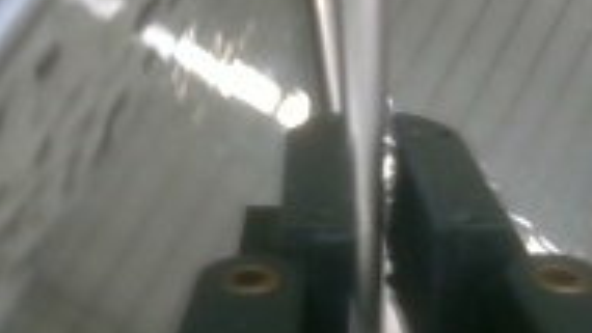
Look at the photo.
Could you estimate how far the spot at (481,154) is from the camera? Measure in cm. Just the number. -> 18.8
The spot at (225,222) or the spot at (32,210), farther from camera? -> spot at (225,222)
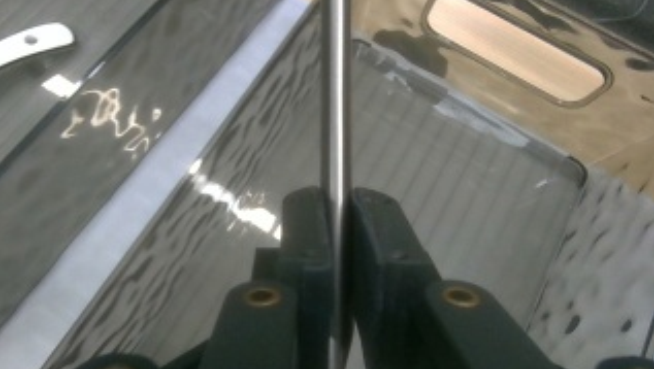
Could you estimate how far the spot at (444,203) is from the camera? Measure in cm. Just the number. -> 23.1
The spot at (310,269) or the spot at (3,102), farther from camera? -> spot at (3,102)
